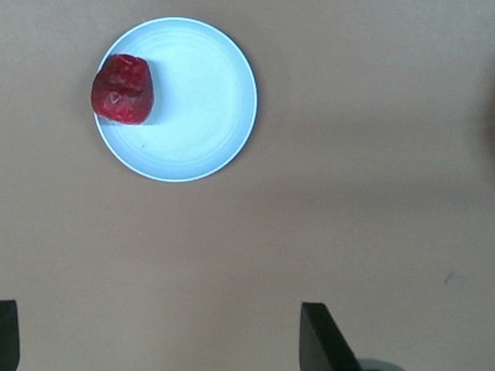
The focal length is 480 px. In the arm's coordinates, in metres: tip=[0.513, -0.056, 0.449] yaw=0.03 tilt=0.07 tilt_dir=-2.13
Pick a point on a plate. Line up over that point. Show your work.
Plate: pixel (198, 126)
Going straight down, the gripper lands at: (194, 148)
Gap right in the image ≈ 0.005 m
Gap up in the image ≈ 0.027 m
Image right, in the arm's axes = (cos(yaw), sin(yaw)) = (cos(0.03), sin(0.03)) = (1.000, 0.030)
Image up, in the arm's axes = (-sin(yaw), cos(yaw)) = (-0.030, 1.000)
Move = gap right * image right + gap up * image up = 0.005 * (1.000, 0.030) + 0.027 * (-0.030, 1.000) = (0.004, 0.027) m
New position = tip + move = (0.513, -0.056) + (0.004, 0.027) = (0.517, -0.029) m
Distance to move = sqrt(0.004^2 + 0.027^2) = 0.027 m
Lined up before moving (within 0.02 m)? 0.027 >= 0.02, so no
